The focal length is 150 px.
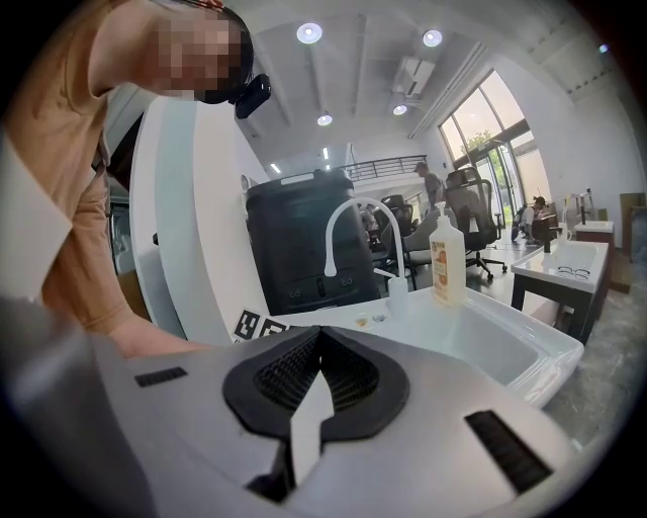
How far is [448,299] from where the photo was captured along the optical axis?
1.185ft

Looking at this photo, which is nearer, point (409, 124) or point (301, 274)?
point (301, 274)

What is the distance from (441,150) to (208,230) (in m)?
7.00

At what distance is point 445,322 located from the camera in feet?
1.09

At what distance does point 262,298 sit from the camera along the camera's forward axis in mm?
554

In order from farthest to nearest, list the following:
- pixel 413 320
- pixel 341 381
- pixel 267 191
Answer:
pixel 267 191, pixel 413 320, pixel 341 381

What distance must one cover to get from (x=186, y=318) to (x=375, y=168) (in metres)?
6.49

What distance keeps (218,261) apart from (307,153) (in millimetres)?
5970

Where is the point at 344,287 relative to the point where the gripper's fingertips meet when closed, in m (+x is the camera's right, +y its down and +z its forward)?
(0.099, 0.096, 0.544)

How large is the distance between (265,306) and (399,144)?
6974 millimetres

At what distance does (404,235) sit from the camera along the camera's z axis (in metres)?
1.87

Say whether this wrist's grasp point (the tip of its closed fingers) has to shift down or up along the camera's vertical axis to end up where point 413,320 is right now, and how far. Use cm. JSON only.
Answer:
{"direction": "down", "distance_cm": 13.8}

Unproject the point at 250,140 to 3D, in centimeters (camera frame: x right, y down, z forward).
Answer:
(-257.6, -401.3, 432.5)

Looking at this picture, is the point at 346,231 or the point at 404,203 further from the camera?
the point at 404,203

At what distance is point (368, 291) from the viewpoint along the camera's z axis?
67.2 cm

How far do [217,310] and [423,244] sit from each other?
1250 millimetres

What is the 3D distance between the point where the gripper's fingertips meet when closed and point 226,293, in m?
0.38

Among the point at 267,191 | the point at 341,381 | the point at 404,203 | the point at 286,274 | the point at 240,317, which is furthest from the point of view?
the point at 404,203

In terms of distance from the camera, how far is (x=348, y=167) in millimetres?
5330

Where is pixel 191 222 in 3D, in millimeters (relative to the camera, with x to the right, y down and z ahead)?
(-337, -81, 314)

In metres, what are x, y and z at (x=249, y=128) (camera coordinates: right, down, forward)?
(-2.475, -4.176, 3.937)

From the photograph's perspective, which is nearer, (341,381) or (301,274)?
(341,381)

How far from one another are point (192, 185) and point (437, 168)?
7.03m

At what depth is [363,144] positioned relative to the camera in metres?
4.96

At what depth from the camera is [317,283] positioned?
639 mm

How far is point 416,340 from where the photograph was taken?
32.0 centimetres

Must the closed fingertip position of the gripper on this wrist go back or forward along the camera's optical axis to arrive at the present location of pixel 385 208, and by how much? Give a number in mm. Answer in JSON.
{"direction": "forward", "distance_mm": 269}
